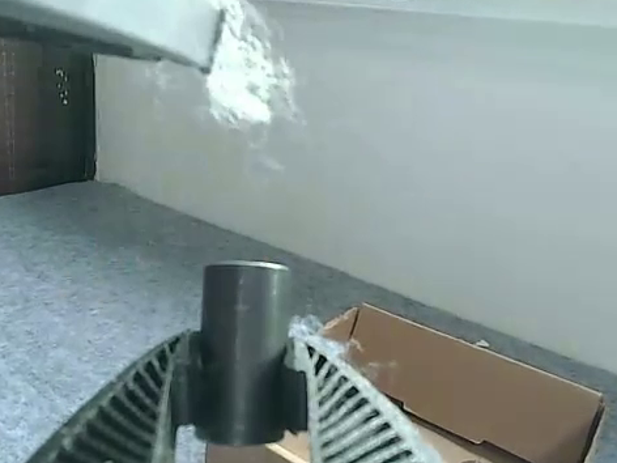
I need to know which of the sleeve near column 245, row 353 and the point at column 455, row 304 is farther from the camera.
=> point at column 455, row 304
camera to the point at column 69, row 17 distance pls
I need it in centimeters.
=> 9
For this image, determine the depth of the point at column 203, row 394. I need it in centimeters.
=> 11
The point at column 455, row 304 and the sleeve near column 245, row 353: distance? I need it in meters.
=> 0.43
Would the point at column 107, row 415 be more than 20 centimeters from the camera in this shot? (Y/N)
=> N
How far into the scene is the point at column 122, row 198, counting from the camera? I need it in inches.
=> 28
